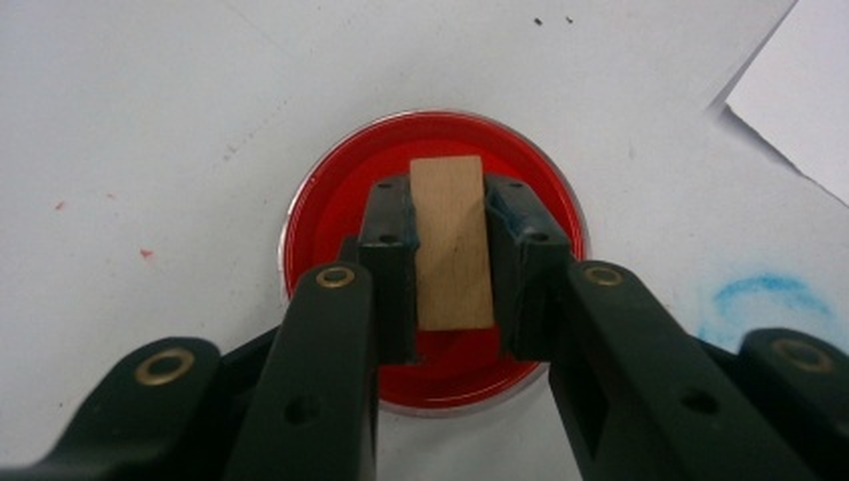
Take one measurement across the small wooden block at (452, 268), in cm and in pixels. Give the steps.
Real span ≈ 3.7 cm
Endpoints: (445, 159), (456, 329)
Apparent span = √((456 − 445)² + (329 − 159)²) = 170 px
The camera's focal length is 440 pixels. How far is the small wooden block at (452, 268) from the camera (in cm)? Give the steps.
Distance = focal length × real span ÷ apparent span = 440 × 3.7 ÷ 170 = 9.6 cm
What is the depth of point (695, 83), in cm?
13.1
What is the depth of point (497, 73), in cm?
13.4
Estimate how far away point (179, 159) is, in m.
0.133
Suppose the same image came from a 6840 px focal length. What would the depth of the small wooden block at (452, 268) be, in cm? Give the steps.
Distance = focal length × real span ÷ apparent span = 6840 × 3.7 ÷ 170 = 148.9 cm
